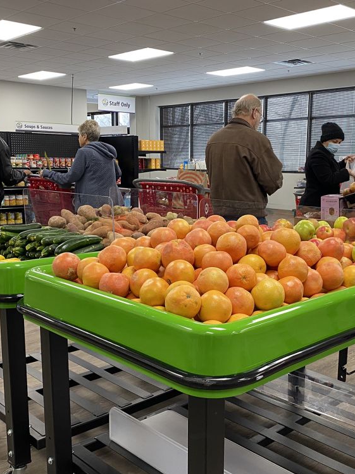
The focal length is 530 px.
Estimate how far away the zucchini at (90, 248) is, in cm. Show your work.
Endpoints: (75, 254), (105, 245)
Real size ≈ 13.0 cm
Size in the image = √((105 - 75)² + (254 - 245)²) = 31 px
Distance = focal length × real size / size in the image = 530 × 13.0 / 31 = 222.3 cm
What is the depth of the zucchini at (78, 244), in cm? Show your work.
Endpoints: (54, 253), (100, 237)
Real size ≈ 20.6 cm
Size in the image = √((100 - 54)² + (253 - 237)²) = 49 px
Distance = focal length × real size / size in the image = 530 × 20.6 / 49 = 222.8 cm
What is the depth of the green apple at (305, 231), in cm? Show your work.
Endpoints: (294, 228), (316, 228)
Real size ≈ 8.2 cm
Size in the image = 316 - 294 = 22 px
Distance = focal length × real size / size in the image = 530 × 8.2 / 22 = 197.5 cm
